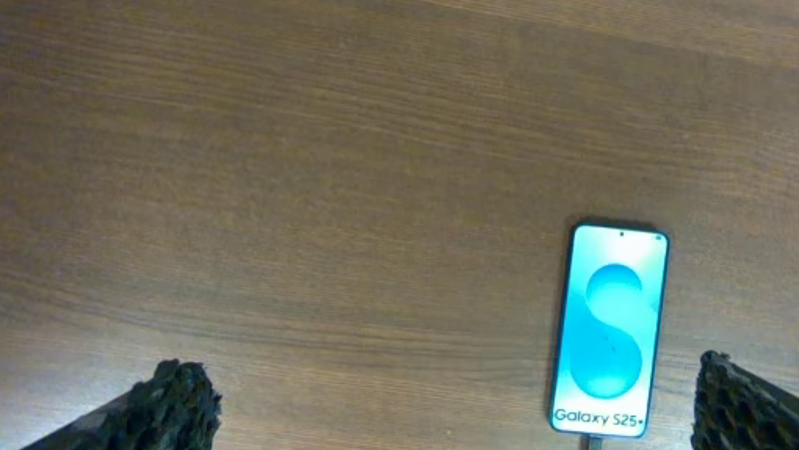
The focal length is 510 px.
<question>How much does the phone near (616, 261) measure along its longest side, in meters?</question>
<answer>0.16</answer>
